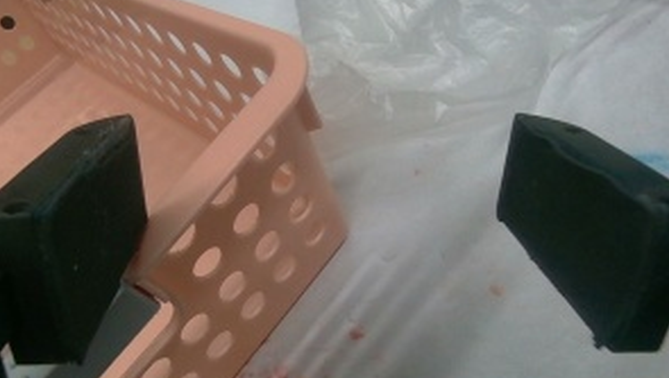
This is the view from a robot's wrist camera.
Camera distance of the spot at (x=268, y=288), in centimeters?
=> 15.3 centimeters.
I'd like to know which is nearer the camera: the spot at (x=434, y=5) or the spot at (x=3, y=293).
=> The spot at (x=3, y=293).
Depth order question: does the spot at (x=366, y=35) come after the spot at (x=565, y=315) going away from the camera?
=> Yes.
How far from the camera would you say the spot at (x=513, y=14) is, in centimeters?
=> 22.2 centimeters.
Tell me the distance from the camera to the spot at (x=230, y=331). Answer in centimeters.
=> 14.7 centimeters.
